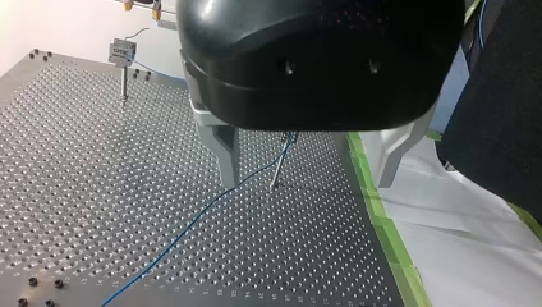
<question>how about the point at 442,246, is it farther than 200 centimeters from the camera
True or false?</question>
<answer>false</answer>
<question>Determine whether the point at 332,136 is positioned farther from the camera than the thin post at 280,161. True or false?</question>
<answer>true</answer>
